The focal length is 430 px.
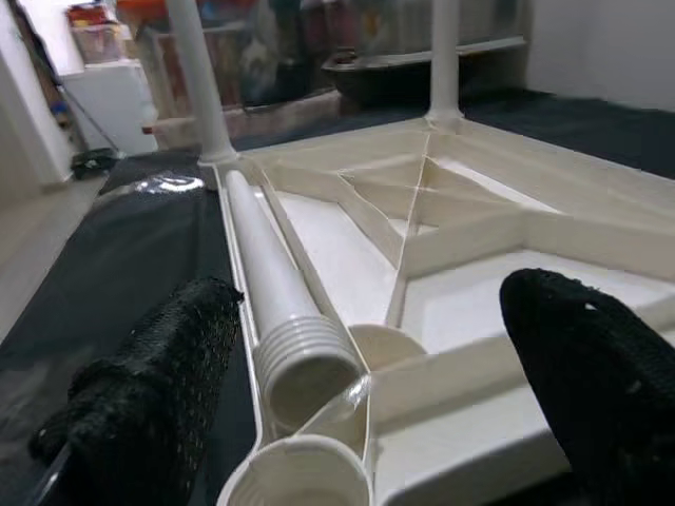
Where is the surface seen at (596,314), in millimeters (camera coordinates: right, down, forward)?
(43, 11, 73)

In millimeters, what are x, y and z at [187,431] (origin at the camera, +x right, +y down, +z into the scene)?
(-26, 30, 70)

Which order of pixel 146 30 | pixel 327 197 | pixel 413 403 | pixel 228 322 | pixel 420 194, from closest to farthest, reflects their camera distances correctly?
1. pixel 228 322
2. pixel 413 403
3. pixel 420 194
4. pixel 327 197
5. pixel 146 30

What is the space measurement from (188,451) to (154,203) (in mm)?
518

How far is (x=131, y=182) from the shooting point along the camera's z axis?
0.627m

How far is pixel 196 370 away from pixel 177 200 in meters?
0.499

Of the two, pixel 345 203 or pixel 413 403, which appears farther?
pixel 345 203

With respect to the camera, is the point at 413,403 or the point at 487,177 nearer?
the point at 413,403

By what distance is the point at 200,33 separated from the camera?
0.506m

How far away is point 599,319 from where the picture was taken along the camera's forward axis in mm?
72

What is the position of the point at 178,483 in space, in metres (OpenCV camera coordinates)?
(-0.027, 0.037, 0.068)

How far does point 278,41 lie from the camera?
43.33 inches

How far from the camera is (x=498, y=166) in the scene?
470 mm

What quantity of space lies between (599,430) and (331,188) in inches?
16.12

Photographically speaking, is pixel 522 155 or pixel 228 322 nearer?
pixel 228 322

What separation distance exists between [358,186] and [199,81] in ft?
0.834

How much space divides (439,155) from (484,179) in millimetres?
98

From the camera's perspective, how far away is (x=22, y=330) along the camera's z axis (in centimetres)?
31.8

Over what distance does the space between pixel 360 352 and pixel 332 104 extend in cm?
104.0

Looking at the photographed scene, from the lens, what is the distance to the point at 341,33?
108.1 centimetres

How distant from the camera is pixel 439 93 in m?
0.608

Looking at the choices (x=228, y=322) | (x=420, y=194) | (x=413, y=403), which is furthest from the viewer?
(x=420, y=194)

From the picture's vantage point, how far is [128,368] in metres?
0.062
